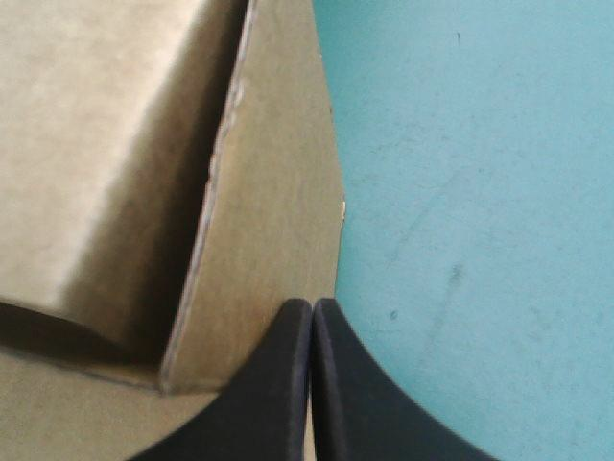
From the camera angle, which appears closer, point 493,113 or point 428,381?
point 428,381

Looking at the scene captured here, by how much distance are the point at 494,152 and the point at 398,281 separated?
90 millimetres

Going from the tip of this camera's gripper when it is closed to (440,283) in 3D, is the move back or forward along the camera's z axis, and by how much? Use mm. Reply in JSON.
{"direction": "forward", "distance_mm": 120}

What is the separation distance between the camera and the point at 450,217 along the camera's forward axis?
253mm

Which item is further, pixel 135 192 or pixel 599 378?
pixel 599 378

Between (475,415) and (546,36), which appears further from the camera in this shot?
(546,36)

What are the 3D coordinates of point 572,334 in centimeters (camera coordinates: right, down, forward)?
(12.6, 6.0, 22.7)

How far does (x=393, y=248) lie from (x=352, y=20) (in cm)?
15.0

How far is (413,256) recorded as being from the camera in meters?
0.249

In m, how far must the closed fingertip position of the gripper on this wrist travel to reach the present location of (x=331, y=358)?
0.034

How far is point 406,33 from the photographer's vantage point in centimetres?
29.4

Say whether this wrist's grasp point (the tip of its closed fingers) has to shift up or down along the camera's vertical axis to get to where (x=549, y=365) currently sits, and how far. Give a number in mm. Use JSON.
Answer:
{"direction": "down", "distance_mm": 41}

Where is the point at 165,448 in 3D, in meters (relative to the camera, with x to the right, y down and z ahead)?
(-0.018, 0.030, 0.060)

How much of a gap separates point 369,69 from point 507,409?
0.197 m

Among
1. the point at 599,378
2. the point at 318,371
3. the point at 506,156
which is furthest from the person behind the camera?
the point at 506,156

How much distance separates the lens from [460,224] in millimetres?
251

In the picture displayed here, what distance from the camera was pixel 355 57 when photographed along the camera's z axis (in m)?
0.293

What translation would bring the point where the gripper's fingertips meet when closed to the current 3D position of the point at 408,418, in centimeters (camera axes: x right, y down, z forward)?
(1.4, -0.1, -5.2)

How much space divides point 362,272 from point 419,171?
65mm

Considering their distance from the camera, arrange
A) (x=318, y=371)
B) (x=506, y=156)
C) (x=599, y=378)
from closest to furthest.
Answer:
(x=318, y=371), (x=599, y=378), (x=506, y=156)

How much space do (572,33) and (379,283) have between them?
0.187m

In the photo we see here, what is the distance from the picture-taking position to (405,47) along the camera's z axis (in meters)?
0.291

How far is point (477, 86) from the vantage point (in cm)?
27.6

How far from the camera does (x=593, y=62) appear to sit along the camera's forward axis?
0.891ft

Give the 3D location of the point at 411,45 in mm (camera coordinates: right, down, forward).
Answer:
(64, -99, 291)

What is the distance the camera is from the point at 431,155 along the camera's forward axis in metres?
0.266

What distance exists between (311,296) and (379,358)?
98mm
